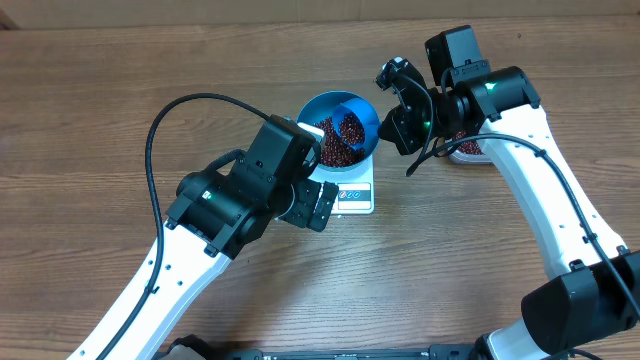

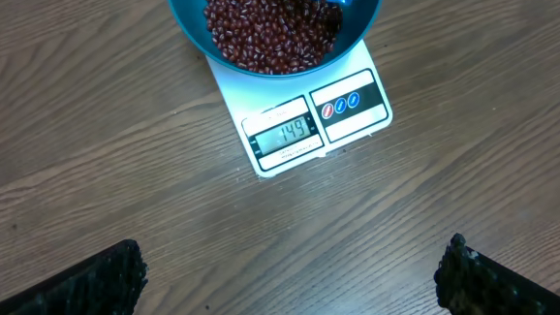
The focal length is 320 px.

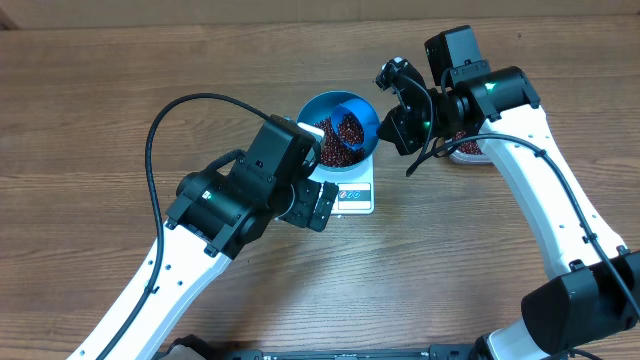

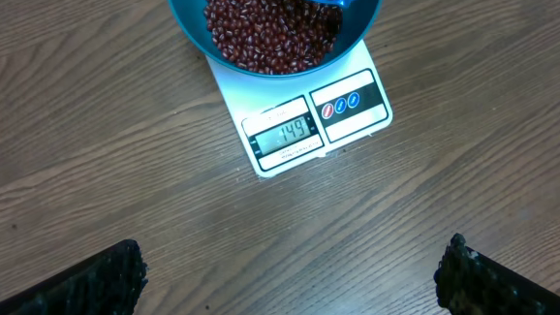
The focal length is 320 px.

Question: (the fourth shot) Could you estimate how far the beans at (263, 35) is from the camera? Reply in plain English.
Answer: The beans at (263, 35) sit about 27.5 cm away.

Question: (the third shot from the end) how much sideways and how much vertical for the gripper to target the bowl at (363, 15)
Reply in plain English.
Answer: The move is 5.6 cm right and 5.6 cm up.

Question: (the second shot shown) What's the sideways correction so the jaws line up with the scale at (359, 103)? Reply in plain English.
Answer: Estimate: 6.4 cm right.

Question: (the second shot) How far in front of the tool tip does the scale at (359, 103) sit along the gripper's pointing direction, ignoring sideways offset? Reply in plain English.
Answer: About 23.7 cm.

